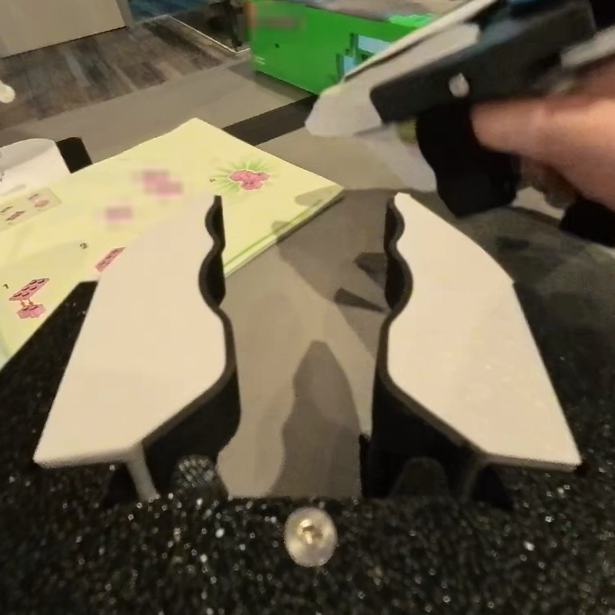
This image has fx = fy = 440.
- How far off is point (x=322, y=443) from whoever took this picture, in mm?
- Estimated at 179 millimetres.
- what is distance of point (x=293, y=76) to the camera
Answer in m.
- I'd say 0.383 metres.
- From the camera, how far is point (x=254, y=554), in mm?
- Somewhere near 54 millimetres.
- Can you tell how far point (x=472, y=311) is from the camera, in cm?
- Around 8.7 centimetres.
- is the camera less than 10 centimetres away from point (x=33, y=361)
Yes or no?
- yes
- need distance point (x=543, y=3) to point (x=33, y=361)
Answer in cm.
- My estimate is 15.4 centimetres.
